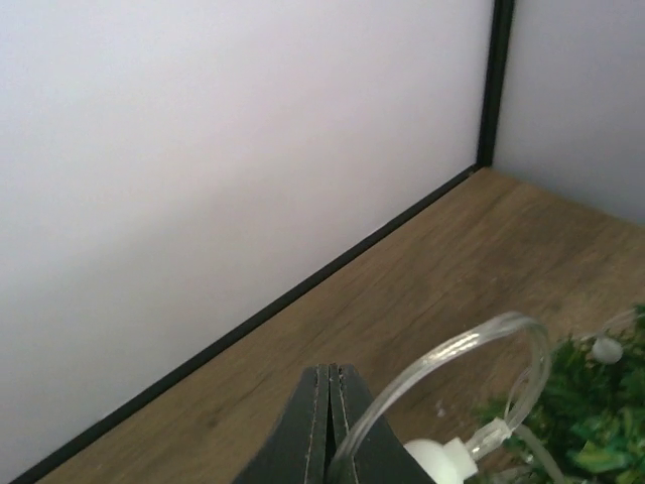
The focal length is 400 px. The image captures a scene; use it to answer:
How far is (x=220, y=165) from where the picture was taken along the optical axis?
51.8 centimetres

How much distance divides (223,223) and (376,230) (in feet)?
1.13

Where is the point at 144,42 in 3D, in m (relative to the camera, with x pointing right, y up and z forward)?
(-0.186, 0.207, 0.399)

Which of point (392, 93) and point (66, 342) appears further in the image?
point (392, 93)

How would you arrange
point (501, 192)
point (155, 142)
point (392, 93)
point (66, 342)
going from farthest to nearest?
1. point (501, 192)
2. point (392, 93)
3. point (66, 342)
4. point (155, 142)

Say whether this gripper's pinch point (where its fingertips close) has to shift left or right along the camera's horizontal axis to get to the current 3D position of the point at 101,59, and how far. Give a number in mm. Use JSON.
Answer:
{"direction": "left", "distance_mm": 222}

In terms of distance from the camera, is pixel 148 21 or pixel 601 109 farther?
pixel 601 109

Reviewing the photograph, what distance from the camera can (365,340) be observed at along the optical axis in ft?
1.96

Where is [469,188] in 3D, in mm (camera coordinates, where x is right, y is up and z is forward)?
(299, 121, 828)

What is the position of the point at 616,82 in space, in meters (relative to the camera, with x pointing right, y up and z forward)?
(0.482, 0.272, 0.650)

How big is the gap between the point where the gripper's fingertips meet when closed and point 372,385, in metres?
0.48

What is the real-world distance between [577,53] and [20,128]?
0.81 metres

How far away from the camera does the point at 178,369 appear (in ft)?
2.06

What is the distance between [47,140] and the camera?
38.6 centimetres

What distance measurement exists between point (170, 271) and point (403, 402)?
360 mm

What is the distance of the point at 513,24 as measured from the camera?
2.399ft

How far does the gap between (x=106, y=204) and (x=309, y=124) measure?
292 mm

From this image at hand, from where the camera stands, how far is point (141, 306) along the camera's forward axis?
54.0 cm

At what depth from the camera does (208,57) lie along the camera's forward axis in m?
0.45

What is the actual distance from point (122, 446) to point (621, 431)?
57.7cm

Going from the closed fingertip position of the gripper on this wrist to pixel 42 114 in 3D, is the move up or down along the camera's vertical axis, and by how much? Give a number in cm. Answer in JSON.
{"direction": "up", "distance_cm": 16.0}

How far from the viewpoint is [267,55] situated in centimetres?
48.9

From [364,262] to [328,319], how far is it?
0.448ft

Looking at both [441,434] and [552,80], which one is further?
[552,80]

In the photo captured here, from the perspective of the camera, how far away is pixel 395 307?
2.074ft

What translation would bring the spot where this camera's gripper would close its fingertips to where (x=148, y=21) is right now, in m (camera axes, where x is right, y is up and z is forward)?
(-0.180, 0.260, 0.298)

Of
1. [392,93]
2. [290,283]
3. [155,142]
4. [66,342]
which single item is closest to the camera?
[155,142]
